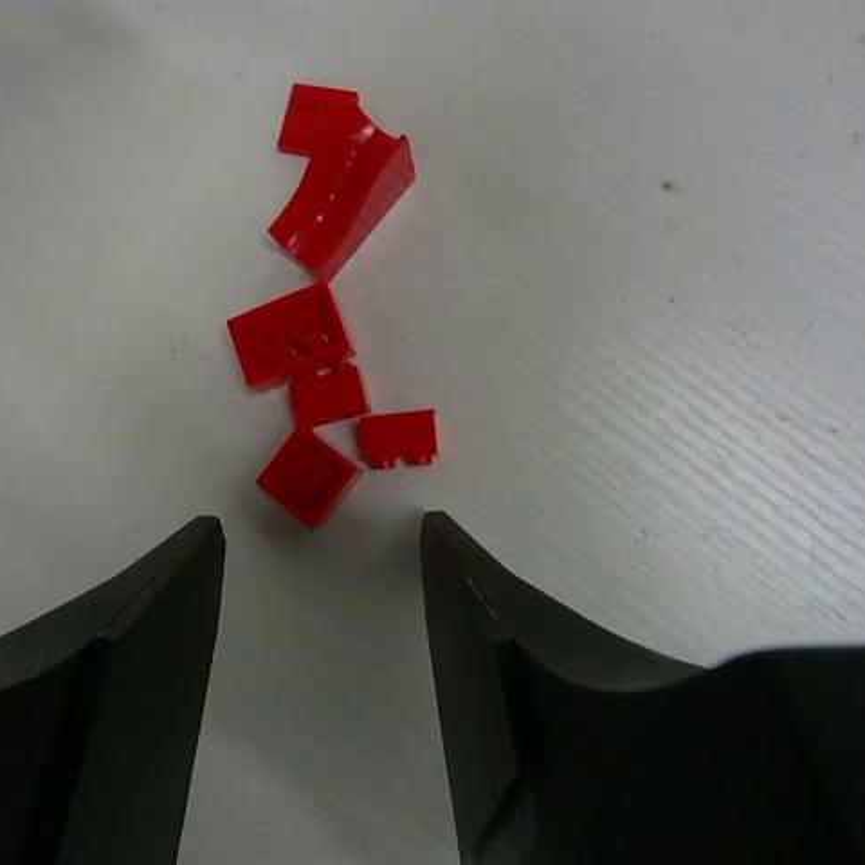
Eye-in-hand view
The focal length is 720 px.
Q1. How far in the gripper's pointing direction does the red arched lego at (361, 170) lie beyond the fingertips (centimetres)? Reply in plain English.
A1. Along the tool axis, the red arched lego at (361, 170) sits beyond the tool tip by 5.8 centimetres.

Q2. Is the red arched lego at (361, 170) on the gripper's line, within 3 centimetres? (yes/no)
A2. no

